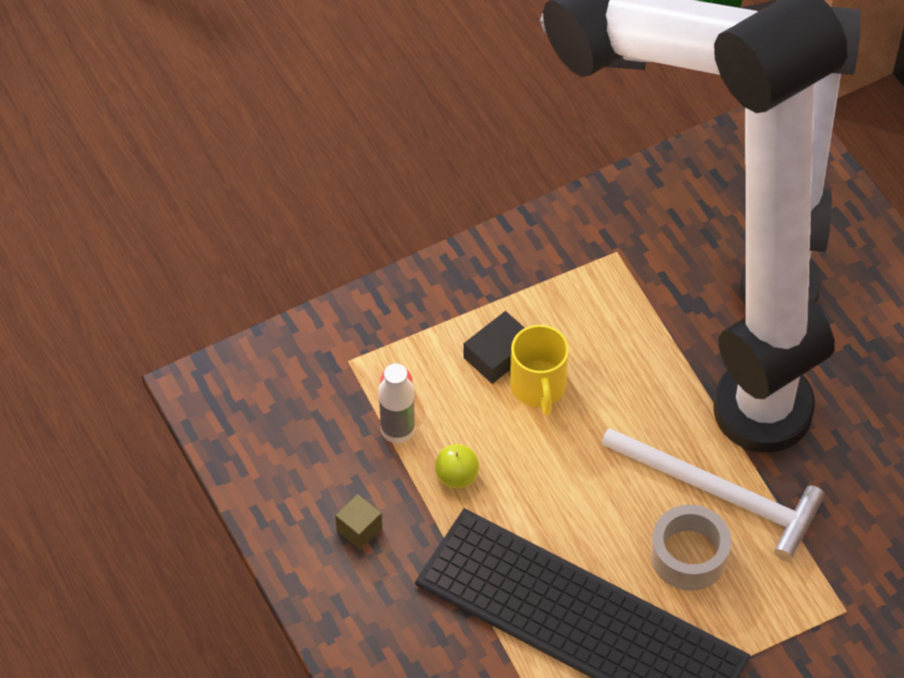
| the box at x=493, y=346 camera distance | 3.3 m |
| depth of the hammer at x=728, y=491 | 3.2 m |
| nearest pick (the surface at x=843, y=105, the bottle at x=396, y=405) | the bottle at x=396, y=405 |
| the keyboard at x=568, y=609 depth value | 3.1 m |
| the surface at x=392, y=32 camera range | 4.6 m |
| camera proximity the surface at x=181, y=366 vs the surface at x=0, y=325 | the surface at x=181, y=366 |
